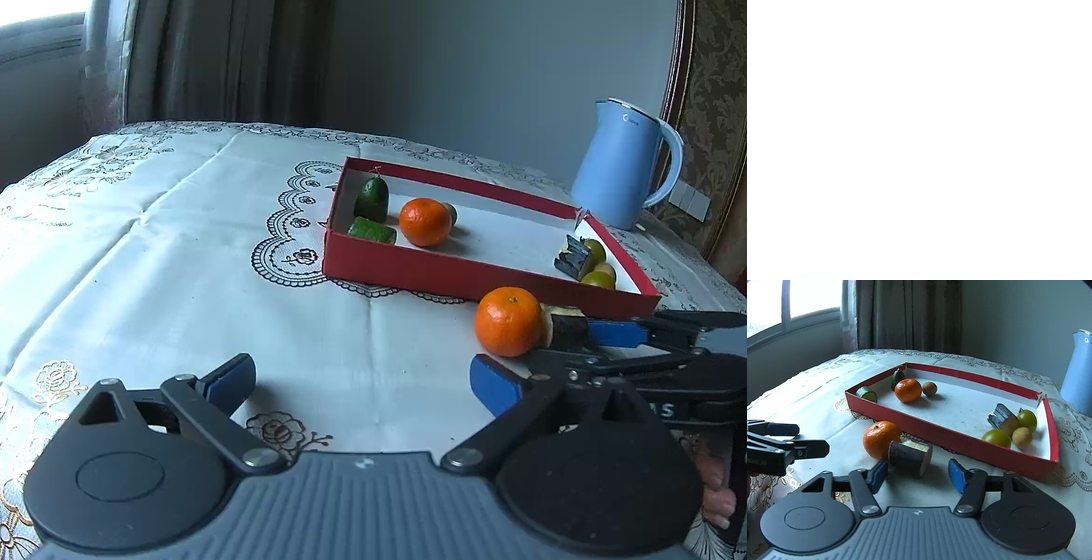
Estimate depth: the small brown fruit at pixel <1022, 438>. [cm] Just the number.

17

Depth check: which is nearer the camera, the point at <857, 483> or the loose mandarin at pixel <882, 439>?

point at <857, 483>

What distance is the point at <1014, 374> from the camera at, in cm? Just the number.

45

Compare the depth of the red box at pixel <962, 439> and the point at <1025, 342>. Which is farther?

point at <1025, 342>

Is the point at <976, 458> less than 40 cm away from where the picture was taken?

Yes.

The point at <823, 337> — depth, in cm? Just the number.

75

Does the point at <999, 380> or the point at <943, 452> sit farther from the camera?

point at <999, 380>

